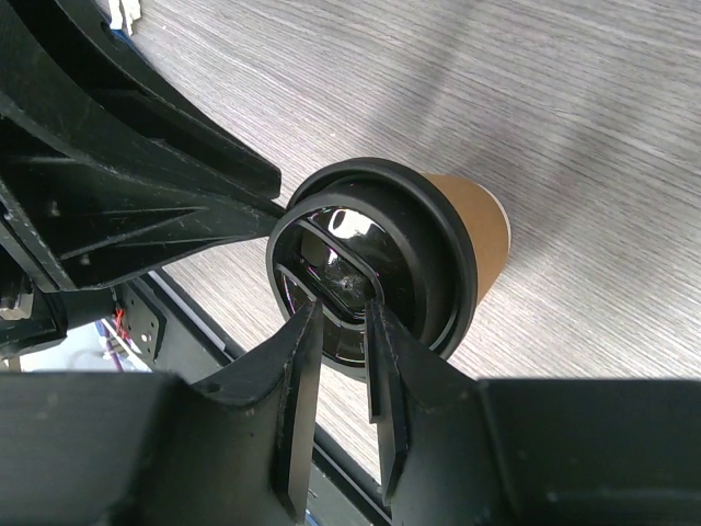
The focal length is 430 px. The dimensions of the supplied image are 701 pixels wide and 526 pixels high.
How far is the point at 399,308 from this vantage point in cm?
14.8

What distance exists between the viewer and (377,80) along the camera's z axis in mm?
245

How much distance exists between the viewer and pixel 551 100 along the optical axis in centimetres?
19.5

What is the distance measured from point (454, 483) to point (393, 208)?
0.338 feet

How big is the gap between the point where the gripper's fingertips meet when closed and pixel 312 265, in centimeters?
2.6

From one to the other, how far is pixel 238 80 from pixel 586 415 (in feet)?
1.075

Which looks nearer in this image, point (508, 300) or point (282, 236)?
point (282, 236)

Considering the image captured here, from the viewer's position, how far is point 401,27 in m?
0.228

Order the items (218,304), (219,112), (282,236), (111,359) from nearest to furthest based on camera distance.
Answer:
(282,236) < (219,112) < (218,304) < (111,359)

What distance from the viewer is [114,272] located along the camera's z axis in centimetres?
15.3

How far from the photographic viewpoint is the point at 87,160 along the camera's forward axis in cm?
10.3

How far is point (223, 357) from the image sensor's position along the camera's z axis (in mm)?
419

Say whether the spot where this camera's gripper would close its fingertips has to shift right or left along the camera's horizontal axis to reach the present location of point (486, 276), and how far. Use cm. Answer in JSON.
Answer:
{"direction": "right", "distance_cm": 5.7}

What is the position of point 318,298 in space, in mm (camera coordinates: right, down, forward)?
(-13, 13, 161)

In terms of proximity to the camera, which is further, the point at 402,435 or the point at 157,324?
the point at 157,324

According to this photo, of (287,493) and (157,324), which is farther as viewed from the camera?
(157,324)

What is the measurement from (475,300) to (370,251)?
0.132ft

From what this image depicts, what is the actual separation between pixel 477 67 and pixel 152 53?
28.7 cm

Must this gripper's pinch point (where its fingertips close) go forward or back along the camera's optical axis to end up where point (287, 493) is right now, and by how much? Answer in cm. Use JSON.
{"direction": "back", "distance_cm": 7.2}

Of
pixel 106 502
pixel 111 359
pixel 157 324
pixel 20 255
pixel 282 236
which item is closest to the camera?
pixel 106 502

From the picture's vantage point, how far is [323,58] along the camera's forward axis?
10.31 inches

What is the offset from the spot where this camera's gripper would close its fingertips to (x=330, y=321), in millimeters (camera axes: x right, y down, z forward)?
(-6, 4, 14)

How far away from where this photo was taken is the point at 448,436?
0.047m

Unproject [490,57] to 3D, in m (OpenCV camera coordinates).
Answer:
(0.067, -0.099, 0.206)

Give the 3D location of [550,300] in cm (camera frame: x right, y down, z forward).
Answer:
(10.1, 1.9, 21.8)

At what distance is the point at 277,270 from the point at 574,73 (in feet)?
0.509

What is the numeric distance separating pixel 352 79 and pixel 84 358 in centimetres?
58.9
